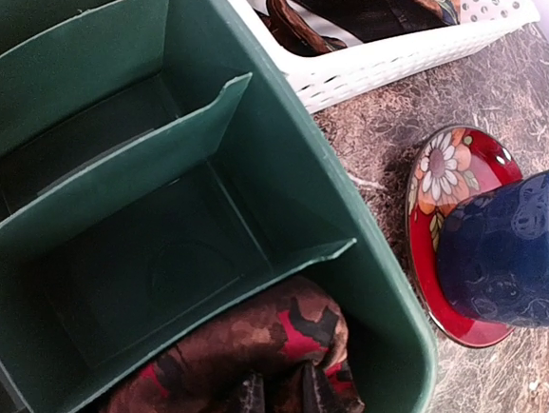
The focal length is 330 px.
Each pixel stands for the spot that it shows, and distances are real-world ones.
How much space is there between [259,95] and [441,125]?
186 mm

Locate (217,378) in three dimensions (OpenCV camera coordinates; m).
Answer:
(-0.016, 0.047, 0.081)

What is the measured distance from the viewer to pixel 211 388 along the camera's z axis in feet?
0.262

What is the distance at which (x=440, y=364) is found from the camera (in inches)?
7.25

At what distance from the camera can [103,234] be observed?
0.460 feet

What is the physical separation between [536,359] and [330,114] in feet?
0.972

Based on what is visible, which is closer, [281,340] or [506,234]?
[281,340]

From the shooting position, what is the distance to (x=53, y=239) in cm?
11.8

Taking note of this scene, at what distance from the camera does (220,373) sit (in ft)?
0.265

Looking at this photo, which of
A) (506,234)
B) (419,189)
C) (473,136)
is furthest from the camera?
(473,136)

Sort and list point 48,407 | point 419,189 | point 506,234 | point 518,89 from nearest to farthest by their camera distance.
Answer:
point 48,407 < point 506,234 < point 419,189 < point 518,89

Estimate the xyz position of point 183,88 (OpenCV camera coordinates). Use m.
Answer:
(-0.043, -0.056, 0.145)

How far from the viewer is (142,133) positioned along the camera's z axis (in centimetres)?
15.5

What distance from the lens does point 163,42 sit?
13.8 cm

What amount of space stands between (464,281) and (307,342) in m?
0.125

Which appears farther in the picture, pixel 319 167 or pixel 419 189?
pixel 419 189

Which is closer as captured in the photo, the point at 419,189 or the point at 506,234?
the point at 506,234

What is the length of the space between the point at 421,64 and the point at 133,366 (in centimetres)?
22.8

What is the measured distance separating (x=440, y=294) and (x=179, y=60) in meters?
0.194

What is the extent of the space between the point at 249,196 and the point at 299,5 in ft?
0.500

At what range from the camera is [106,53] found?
0.121m

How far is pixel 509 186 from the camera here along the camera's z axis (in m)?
0.151

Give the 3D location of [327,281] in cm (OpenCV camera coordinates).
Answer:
(2.0, 2.8, 11.8)
